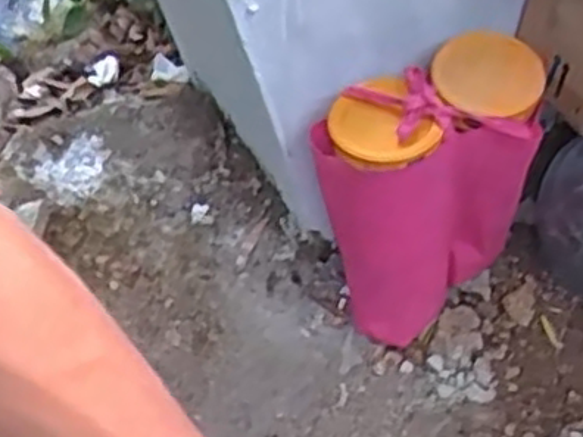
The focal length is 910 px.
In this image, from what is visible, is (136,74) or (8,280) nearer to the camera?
(8,280)

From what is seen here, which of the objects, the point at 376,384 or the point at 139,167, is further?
the point at 139,167

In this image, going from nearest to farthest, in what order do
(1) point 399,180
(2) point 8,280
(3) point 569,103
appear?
(2) point 8,280 → (1) point 399,180 → (3) point 569,103

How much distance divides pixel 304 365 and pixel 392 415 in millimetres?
136

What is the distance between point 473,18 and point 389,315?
401 mm

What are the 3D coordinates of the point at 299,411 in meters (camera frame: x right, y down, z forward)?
(0.011, 0.254, 1.188)

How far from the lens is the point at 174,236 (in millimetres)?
1345

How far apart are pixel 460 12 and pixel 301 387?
0.534 metres

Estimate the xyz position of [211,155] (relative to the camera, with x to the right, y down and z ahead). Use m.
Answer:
(-0.126, -0.099, 1.456)

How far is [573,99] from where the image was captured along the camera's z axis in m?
1.134

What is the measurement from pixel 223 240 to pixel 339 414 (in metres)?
0.321

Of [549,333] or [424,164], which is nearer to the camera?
[424,164]

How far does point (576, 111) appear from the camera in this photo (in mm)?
1153

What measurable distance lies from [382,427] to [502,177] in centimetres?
37.5

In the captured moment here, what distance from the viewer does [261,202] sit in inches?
53.44

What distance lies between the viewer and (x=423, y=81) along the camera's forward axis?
3.369 ft

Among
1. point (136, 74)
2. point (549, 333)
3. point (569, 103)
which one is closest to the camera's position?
point (569, 103)

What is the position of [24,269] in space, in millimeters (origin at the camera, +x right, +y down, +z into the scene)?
(-82, 16, 287)

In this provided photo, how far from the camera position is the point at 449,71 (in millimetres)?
1085

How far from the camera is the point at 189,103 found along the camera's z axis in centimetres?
155.5

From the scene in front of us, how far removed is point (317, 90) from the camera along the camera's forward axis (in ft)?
3.588

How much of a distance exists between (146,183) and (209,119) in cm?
15.6

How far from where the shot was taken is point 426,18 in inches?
46.93
